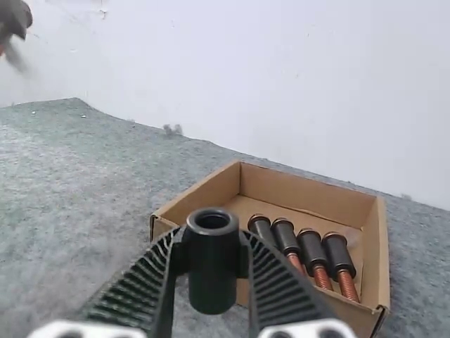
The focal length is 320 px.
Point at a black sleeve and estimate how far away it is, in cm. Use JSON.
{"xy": [211, 256], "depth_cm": 10.9}
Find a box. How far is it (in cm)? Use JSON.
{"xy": [313, 203], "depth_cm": 33.4}
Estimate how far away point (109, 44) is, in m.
0.592
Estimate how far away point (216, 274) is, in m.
0.112
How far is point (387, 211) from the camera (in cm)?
38.0
